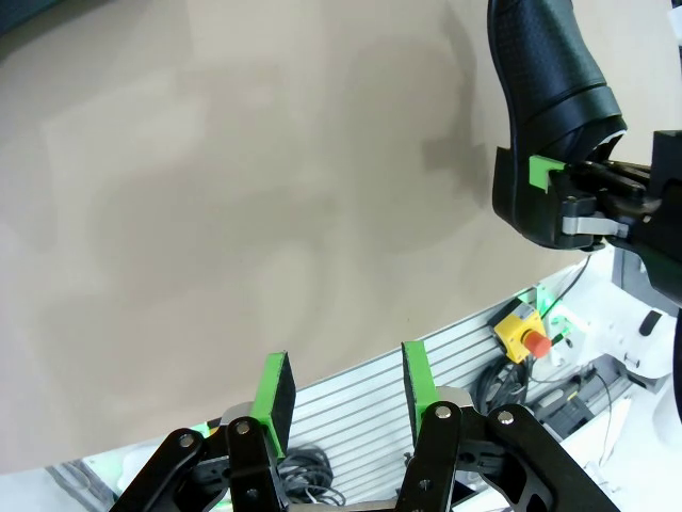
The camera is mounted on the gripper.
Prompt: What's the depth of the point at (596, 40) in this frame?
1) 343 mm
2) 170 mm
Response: 1

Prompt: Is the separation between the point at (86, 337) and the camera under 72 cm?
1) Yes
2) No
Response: 1

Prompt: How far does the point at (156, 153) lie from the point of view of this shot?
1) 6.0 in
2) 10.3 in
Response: 2

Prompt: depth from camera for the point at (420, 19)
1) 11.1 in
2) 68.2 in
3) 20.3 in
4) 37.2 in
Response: 1

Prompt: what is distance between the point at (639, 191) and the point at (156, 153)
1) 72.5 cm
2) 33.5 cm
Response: 2

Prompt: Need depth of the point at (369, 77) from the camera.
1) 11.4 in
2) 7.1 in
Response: 1

